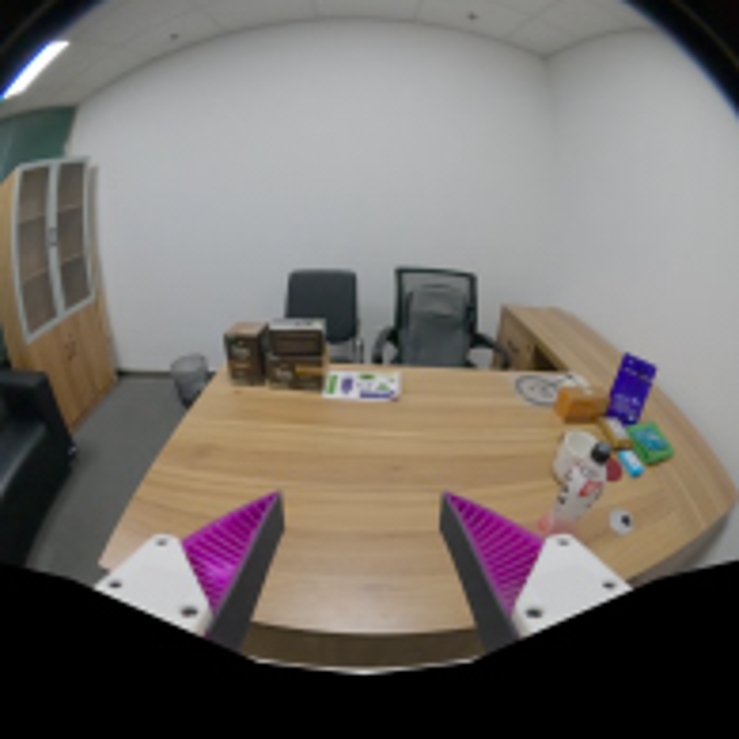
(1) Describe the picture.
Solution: A fisheye view of an office shows a two-jawed gripper in front of a wooden desk with boxes, a bottle and small packages on it, and two dark chairs behind it.
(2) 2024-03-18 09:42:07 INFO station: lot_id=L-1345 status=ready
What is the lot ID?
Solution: L-1345
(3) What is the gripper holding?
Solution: The gripper isn't holding anything.
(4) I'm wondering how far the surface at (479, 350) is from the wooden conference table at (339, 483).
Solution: 180 cm.
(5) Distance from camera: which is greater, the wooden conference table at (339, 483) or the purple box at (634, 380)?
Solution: The purple box.
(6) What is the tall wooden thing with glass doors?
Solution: A cabinet
